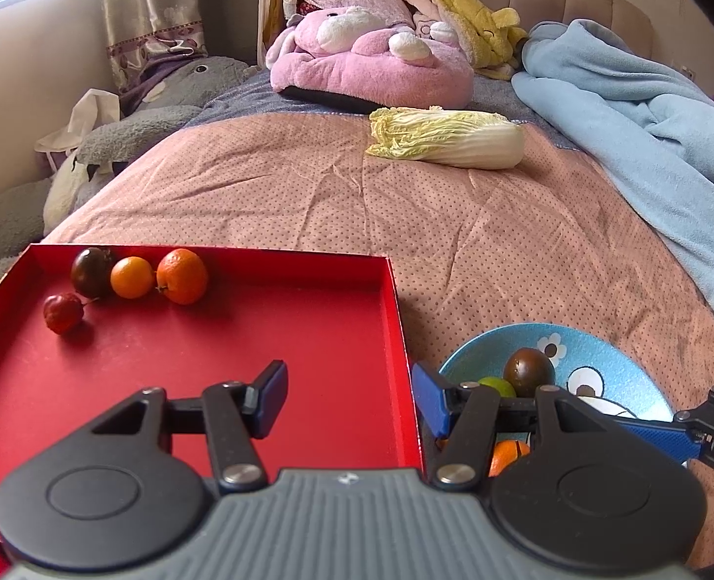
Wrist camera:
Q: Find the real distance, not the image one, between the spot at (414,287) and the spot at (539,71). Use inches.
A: I get 35.7 in.
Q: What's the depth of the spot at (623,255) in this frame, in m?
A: The depth is 0.352 m.
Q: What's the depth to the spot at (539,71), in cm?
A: Maybe 78.9 cm.
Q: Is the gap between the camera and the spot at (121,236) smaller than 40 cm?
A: Yes
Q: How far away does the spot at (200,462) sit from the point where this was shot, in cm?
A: It's about 17.5 cm away.
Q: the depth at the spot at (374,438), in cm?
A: 20.0 cm or so.
